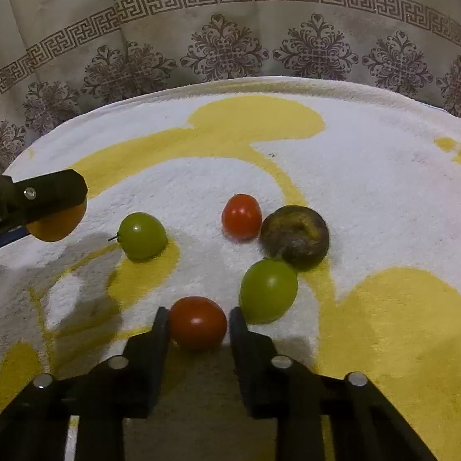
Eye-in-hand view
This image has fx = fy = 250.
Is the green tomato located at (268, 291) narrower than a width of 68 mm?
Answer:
yes
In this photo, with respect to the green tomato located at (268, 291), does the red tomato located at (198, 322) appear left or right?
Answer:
left
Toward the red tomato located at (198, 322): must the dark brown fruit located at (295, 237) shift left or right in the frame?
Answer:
left
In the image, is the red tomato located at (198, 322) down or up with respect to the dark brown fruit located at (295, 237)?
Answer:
down
